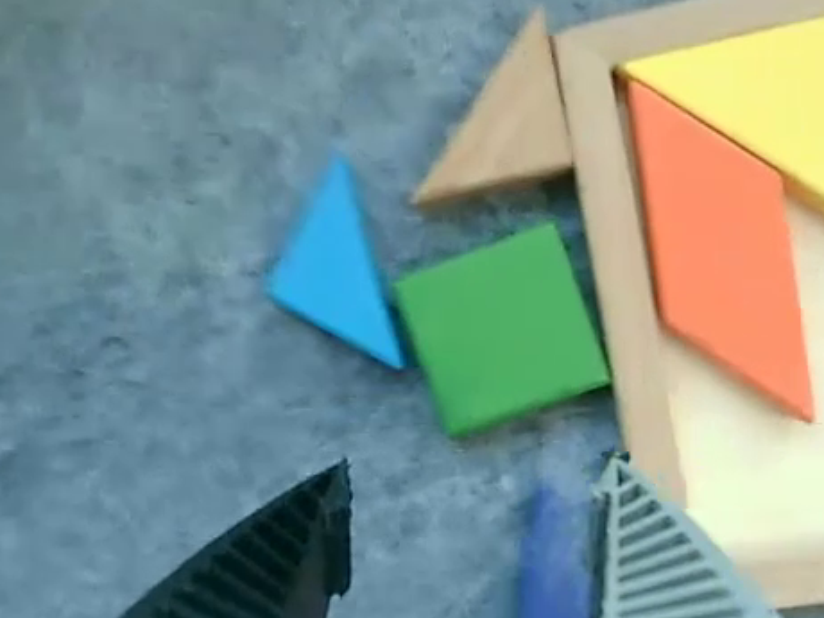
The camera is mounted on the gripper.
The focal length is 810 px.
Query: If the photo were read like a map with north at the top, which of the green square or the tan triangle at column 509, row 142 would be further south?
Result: the green square
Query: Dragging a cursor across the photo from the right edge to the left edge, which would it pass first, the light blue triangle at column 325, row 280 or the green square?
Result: the green square
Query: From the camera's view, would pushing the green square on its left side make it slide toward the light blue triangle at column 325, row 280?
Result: no
